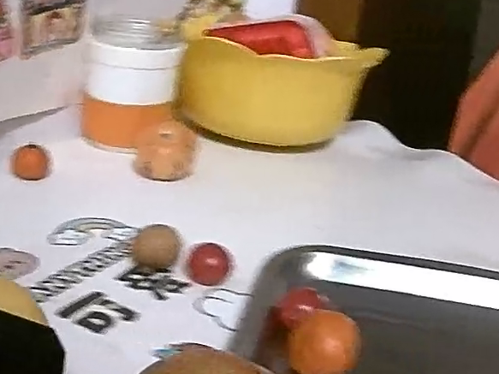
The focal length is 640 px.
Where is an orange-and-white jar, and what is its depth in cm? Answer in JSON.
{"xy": [133, 60], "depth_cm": 48.4}
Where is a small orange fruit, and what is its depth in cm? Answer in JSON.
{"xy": [323, 346], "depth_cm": 27.6}
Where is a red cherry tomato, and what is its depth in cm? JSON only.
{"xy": [209, 260], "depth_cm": 34.9}
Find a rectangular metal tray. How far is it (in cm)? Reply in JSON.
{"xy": [447, 334], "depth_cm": 33.0}
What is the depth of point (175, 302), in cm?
33.6
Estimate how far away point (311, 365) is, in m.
0.28
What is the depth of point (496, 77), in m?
0.79
